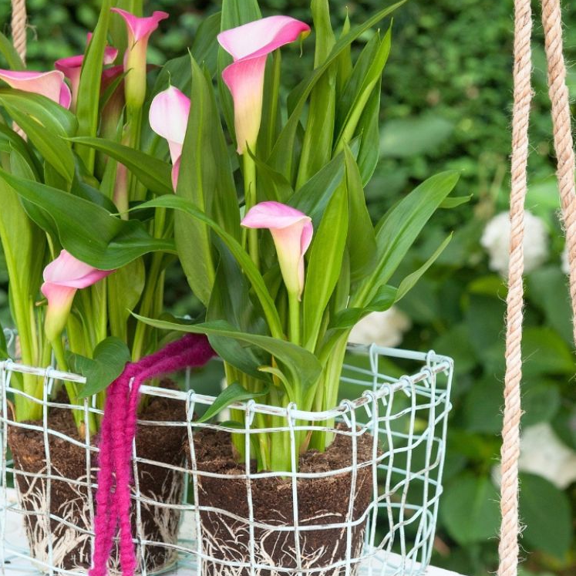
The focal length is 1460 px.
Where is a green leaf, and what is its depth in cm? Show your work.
Pixel: (204, 187)
Endpoints: (193, 60), (204, 302)
Apparent span = sqrt((204 - 193)**2 + (302 - 60)**2) = 242 px
Physical span ~ 16.1 cm
Distance from the camera = focal length * physical span / apparent span = 1460 * 16.1 / 242 = 97.1 cm
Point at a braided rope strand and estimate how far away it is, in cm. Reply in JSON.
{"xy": [515, 303], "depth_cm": 89.2}
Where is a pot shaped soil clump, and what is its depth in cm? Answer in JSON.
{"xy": [283, 530], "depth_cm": 96.1}
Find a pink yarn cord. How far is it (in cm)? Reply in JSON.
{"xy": [119, 501], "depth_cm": 96.7}
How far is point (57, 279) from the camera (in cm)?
98.8
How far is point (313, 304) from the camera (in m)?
0.96
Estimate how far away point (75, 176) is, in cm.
100.3
